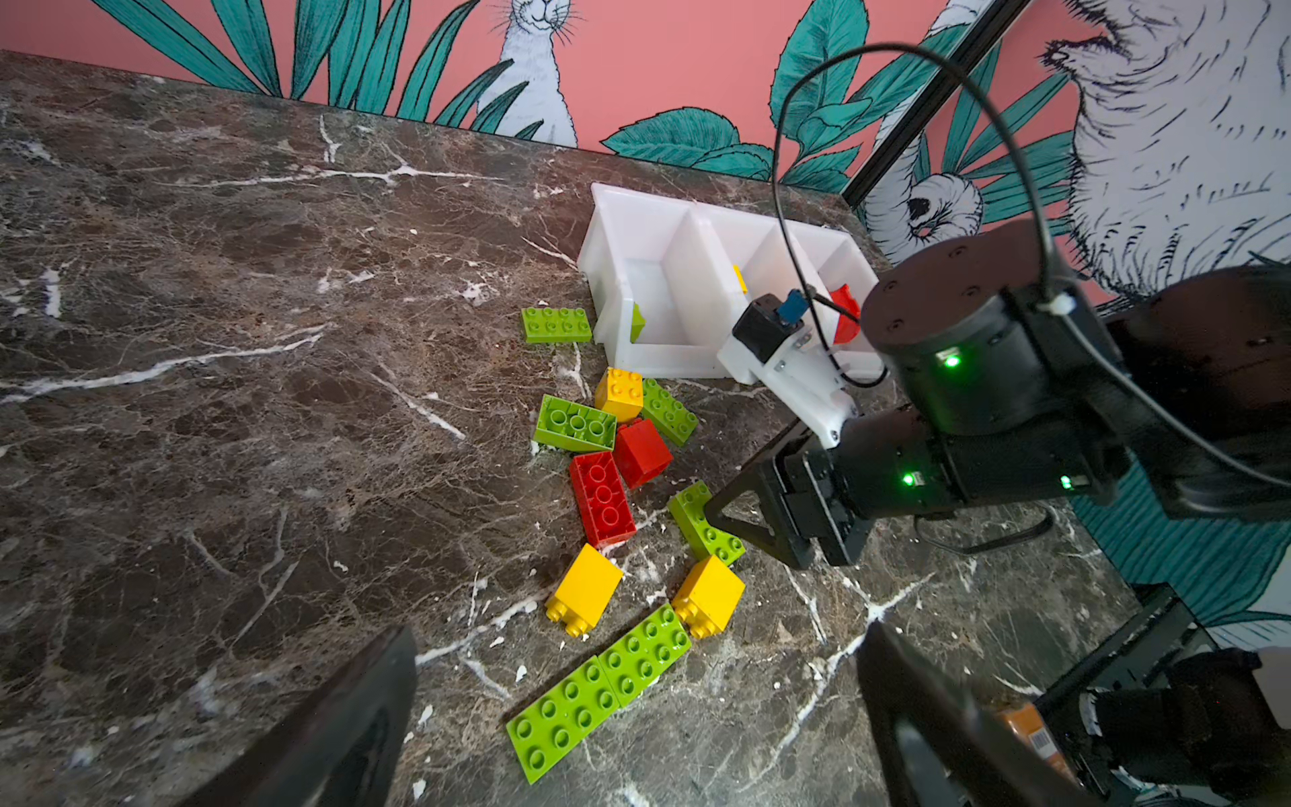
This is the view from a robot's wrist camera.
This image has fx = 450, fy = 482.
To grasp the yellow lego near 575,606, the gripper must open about 3.2 cm.
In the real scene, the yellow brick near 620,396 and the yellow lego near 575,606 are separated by 15.4 cm, point to point.
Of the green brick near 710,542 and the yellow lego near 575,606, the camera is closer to the yellow lego.
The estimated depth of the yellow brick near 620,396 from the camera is 37.6 cm.
